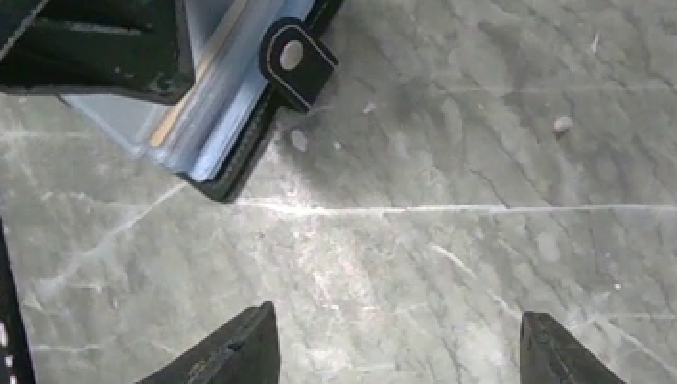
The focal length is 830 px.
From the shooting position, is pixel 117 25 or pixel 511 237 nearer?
pixel 117 25

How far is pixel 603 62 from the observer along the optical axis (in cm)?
26.8

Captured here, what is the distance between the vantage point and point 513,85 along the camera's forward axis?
0.279 meters

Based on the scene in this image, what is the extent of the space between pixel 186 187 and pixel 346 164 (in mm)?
65

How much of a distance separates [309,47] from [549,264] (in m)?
0.107

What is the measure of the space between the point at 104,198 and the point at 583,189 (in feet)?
0.606

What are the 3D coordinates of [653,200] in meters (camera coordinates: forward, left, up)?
(0.255, -0.100, -0.003)

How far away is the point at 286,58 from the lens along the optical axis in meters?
0.272

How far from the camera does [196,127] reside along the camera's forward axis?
0.307 m

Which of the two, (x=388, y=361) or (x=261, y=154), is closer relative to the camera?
(x=388, y=361)

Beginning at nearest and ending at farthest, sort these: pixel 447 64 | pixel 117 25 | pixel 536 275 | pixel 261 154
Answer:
pixel 117 25
pixel 536 275
pixel 447 64
pixel 261 154

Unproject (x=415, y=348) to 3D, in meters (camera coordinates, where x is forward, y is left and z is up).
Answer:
(0.278, -0.026, -0.053)

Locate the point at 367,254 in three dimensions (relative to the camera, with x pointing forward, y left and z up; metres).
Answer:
(0.290, -0.011, -0.022)

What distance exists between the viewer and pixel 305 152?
1.001 ft

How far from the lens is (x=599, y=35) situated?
0.887 ft

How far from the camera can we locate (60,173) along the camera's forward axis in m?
0.346

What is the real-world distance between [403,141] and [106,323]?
135mm

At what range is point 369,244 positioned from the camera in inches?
11.41

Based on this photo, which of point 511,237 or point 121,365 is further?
point 121,365

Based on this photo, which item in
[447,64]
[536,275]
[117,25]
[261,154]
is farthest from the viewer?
[261,154]

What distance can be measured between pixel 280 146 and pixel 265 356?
0.585ft

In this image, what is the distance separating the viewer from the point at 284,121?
1.018 feet

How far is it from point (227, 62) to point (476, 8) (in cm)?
9.0
